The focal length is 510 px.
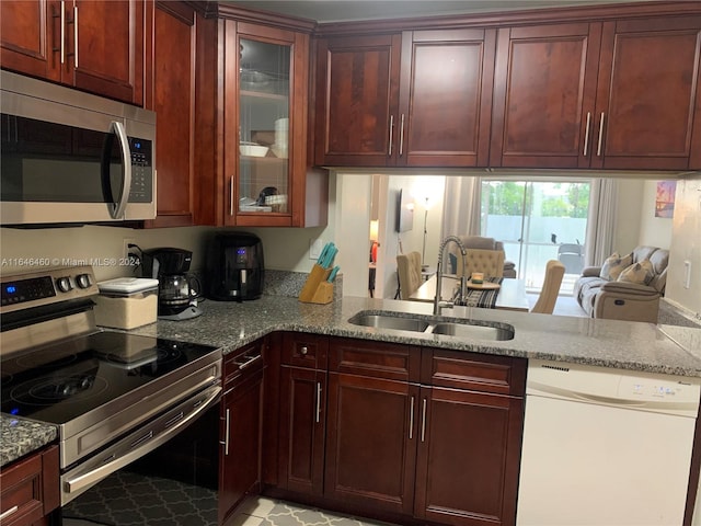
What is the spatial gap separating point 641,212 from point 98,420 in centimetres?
906

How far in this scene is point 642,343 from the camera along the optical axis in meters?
2.18

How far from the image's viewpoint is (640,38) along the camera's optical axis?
220cm

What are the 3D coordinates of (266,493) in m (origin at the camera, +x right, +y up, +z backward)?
(-0.40, -1.11, -2.46)

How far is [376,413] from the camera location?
7.32 feet

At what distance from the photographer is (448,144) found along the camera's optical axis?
246 cm

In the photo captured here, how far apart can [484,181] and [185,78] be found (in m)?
7.51

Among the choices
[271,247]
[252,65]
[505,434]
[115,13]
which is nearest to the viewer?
[115,13]

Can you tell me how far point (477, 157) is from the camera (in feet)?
7.98

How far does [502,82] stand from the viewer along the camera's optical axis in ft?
7.75

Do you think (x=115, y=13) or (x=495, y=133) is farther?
(x=495, y=133)

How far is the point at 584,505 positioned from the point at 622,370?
1.86 feet

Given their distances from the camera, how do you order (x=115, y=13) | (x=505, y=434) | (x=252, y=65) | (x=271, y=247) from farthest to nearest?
(x=271, y=247) → (x=252, y=65) → (x=505, y=434) → (x=115, y=13)

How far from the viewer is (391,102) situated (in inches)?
99.1

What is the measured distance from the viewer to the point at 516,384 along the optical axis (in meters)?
2.05

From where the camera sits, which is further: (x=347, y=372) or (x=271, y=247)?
(x=271, y=247)

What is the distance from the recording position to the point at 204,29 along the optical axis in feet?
7.77

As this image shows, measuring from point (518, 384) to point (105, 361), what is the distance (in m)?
1.55

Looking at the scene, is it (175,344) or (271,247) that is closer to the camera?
(175,344)

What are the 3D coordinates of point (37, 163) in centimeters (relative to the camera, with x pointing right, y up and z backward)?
(-91, 29, -148)

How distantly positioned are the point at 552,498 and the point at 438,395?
594 millimetres

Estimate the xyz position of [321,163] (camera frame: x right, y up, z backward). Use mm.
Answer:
(-153, 522, -2695)

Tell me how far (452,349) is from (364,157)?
1077 millimetres
